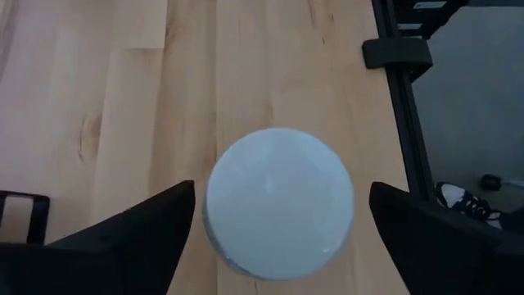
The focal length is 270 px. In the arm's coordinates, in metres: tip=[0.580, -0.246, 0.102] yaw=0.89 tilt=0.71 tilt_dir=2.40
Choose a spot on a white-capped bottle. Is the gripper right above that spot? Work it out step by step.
White-capped bottle: pixel (279, 201)
Where the gripper would land: (288, 196)
Error right in the image ≈ -0.006 m
Error up in the image ≈ -0.006 m
Image right, in the arm's axes = (cos(yaw), sin(yaw)) = (cos(0.89), sin(0.89)) = (0.629, 0.777)
Image up, in the arm's axes = (-sin(yaw), cos(yaw)) = (-0.777, 0.629)
Move = error right · image right + error up · image up = -0.006 · (0.629, 0.777) + (-0.006) · (-0.777, 0.629) = (0.001, -0.008) m
Goal = tip + move = (0.580, -0.246) + (0.001, -0.008) = (0.581, -0.254) m
Distance to move = √(0.001² + (-0.008)²) = 0.008 m
Lined up (within 0.02 m)? 0.008 < 0.02, so yes
